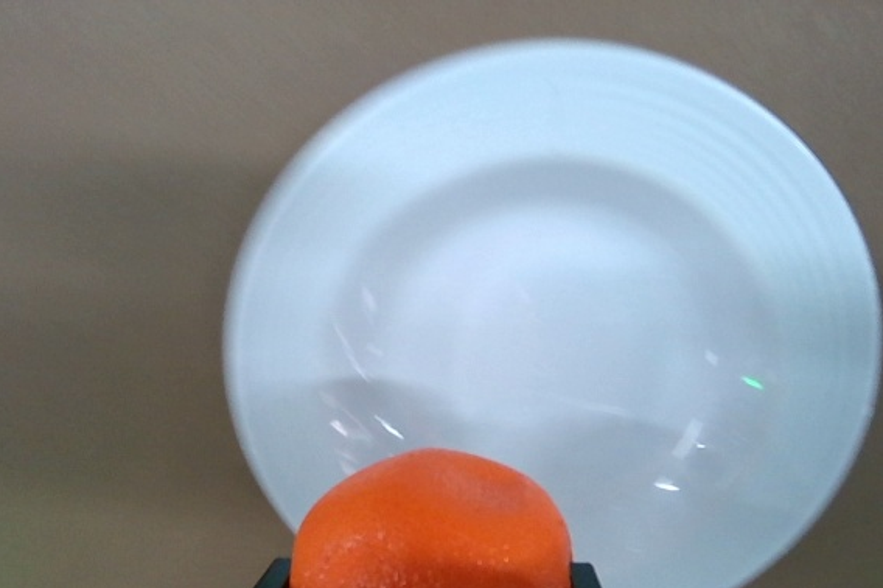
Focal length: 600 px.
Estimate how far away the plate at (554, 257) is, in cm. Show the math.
Real span ≈ 21.4 cm
Opposite edges: (253, 224), (871, 407)
Span in pixels = sqrt((871 - 253)^2 + (407 - 224)^2) = 645 px
Distance from the camera = focal length * real span / span in pixels = 600 * 21.4 / 645 = 19.9 cm
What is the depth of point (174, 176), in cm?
21.4
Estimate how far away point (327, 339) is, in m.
0.207
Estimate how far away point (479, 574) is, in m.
0.128
